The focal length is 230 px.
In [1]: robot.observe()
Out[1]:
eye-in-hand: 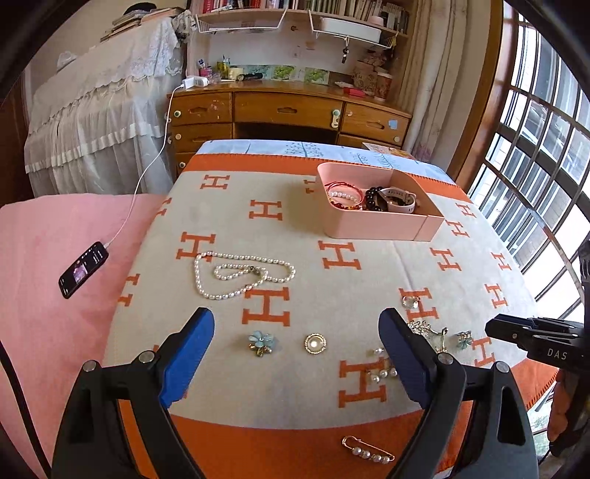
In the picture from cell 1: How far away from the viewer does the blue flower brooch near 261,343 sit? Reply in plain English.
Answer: Estimated at 176mm.
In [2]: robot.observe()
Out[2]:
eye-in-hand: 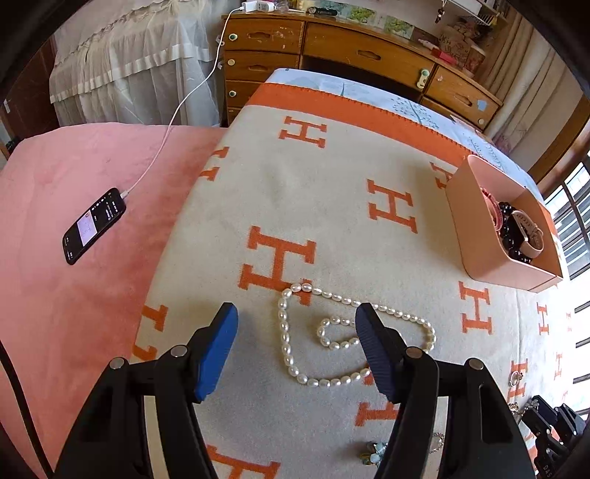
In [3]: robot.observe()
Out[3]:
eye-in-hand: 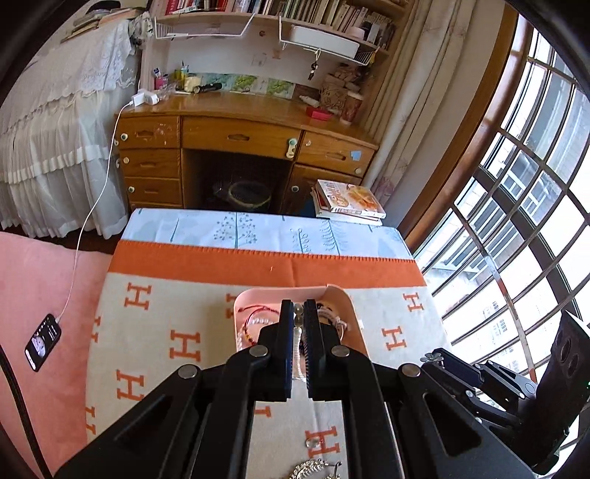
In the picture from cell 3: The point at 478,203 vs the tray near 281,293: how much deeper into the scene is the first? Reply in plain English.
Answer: Close to 336mm.
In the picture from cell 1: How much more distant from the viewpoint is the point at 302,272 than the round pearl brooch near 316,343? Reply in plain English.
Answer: 54mm behind.
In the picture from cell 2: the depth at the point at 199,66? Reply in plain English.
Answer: Roughly 671mm.
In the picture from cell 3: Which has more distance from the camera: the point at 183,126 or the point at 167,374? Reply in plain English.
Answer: Looks like the point at 183,126.
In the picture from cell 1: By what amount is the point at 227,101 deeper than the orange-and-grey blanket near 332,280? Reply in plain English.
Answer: by 585mm
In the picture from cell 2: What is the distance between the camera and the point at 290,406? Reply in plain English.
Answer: It's roughly 108mm from the lens.
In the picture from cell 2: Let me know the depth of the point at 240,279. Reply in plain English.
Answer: Roughly 139mm from the viewpoint.
